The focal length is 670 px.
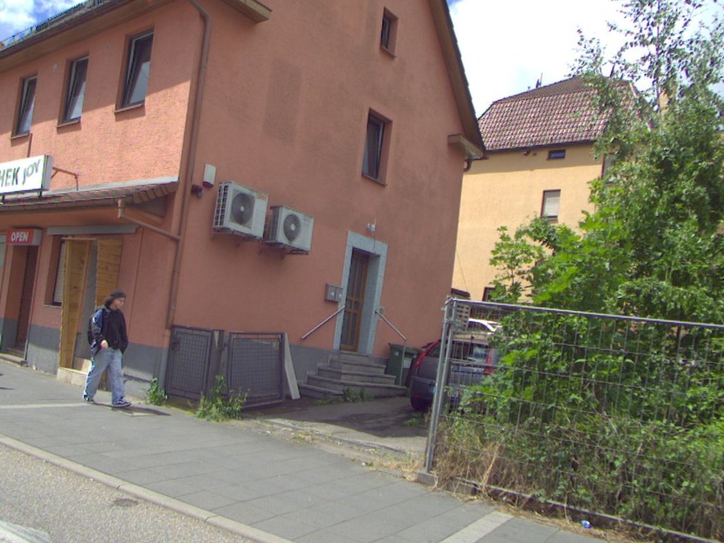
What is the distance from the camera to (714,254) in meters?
8.43

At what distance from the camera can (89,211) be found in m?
10.7

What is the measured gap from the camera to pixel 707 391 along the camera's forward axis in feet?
25.4

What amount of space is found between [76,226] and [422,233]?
7.87 meters

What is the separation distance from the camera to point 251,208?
11061mm

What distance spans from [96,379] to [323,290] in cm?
524

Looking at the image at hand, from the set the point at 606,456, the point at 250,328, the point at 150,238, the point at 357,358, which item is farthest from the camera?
the point at 357,358

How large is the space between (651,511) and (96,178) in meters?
10.1

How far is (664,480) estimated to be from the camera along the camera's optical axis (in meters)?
6.35

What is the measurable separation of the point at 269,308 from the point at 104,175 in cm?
383

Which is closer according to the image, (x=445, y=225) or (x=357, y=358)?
(x=357, y=358)

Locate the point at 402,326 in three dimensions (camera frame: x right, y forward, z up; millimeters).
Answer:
(883, 15540, -1231)

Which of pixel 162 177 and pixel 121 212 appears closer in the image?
pixel 121 212

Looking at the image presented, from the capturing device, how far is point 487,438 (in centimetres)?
747

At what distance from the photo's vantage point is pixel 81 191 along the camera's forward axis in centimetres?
1218

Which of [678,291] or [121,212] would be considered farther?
[121,212]

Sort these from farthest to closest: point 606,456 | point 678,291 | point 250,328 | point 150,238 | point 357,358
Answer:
point 357,358, point 250,328, point 150,238, point 678,291, point 606,456

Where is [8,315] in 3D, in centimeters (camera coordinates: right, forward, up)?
(-759, 1356, -89)

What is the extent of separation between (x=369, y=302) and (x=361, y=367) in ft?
5.16

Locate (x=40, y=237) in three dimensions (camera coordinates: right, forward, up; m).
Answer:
(-6.48, 12.90, 0.68)

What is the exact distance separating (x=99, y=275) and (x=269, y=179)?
11.2 feet

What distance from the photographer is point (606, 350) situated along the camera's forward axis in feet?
24.0

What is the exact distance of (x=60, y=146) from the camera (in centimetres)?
1305
